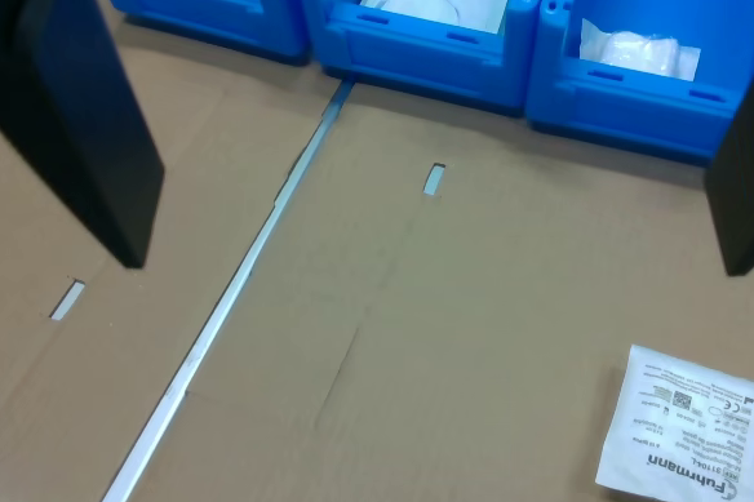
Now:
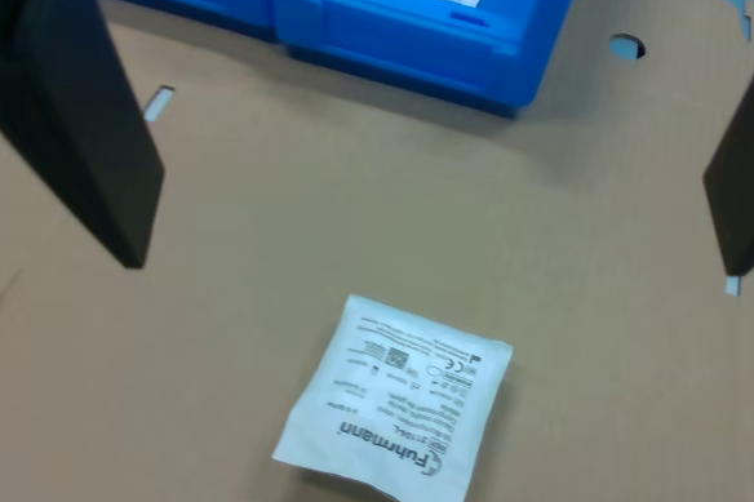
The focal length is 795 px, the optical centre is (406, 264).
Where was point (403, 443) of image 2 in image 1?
[701, 472]
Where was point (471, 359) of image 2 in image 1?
[746, 400]
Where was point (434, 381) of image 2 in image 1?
[717, 420]
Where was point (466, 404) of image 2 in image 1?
[748, 440]
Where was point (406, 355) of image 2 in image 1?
[689, 397]
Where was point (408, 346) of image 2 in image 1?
[690, 390]
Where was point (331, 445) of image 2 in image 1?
[643, 474]
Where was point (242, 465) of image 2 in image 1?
[558, 487]
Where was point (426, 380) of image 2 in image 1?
[710, 419]
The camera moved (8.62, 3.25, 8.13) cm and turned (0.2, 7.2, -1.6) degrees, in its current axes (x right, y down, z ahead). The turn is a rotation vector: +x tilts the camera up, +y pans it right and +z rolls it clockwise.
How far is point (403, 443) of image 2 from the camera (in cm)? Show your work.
Same point in image 1: (701, 472)
Lens distortion: small
Corrected for the turn = (701, 472) rotated by (-0.2, -7.2, 1.6) degrees = (586, 474)
Shift in x = 586 - 403 = 183 px
Pixels from centre = 586 - 406 = 180 px
Depth = (focal length × move right - pixels from centre × move ahead) / shift = (795 × 8.62 - 180 × 8.13) / 183 = (6852.9 - 1463.4) / 183 = 5389.5 / 183 = 29.5 cm
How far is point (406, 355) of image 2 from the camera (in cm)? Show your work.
Same point in image 1: (689, 397)
Lens distortion: small
Corrected for the turn = (689, 397) rotated by (-0.2, -7.2, 1.6) degrees = (577, 401)
Shift in x = 577 - 406 = 171 px
Pixels from centre = 577 - 406 = 171 px
Depth = (focal length × move right - pixels from centre × move ahead) / shift = (795 × 8.62 - 171 × 8.13) / 171 = (6852.9 - 1390.23) / 171 = 5462.67 / 171 = 31.9 cm
